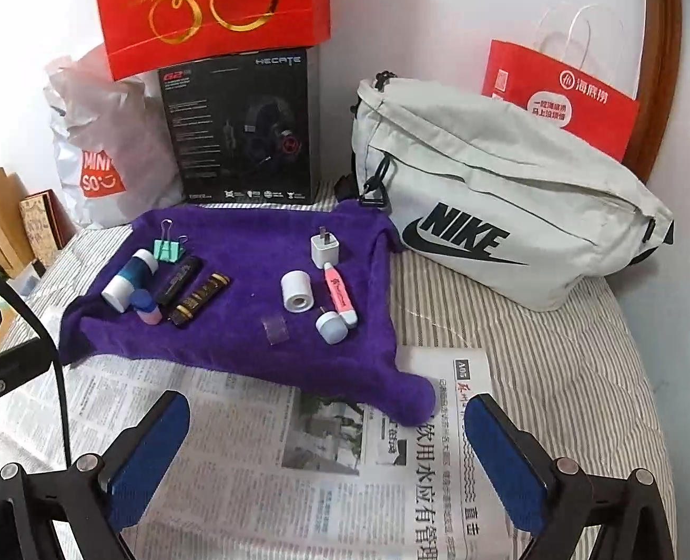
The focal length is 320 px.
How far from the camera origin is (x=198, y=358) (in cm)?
26.2

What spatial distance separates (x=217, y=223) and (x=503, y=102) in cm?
38.1

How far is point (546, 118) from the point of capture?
0.327 meters

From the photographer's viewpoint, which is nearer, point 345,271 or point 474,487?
point 474,487

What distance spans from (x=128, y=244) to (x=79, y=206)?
0.594 ft

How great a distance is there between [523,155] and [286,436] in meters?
0.365

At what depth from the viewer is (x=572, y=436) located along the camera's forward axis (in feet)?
0.741

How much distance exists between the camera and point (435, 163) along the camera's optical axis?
0.324 metres

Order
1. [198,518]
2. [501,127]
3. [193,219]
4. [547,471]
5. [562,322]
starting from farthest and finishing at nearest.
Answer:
[193,219] → [562,322] → [501,127] → [198,518] → [547,471]

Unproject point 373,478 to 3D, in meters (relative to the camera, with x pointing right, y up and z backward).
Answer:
(0.023, -0.148, -0.209)

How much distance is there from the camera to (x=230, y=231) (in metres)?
0.403

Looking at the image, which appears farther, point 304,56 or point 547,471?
point 304,56

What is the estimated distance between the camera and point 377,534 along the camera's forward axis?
0.173 metres

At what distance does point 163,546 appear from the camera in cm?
14.8

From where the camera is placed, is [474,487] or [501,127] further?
[501,127]

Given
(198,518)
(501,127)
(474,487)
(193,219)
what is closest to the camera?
(198,518)

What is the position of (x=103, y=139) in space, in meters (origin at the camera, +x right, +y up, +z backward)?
(-0.307, 0.191, -0.303)

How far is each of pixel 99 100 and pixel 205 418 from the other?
1.339ft

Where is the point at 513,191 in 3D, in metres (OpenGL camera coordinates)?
(0.172, 0.093, -0.291)

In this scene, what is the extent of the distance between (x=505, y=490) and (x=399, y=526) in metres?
0.155

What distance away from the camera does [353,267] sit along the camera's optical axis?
36.8cm

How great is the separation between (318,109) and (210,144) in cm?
16.8

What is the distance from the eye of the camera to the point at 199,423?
23.3 centimetres
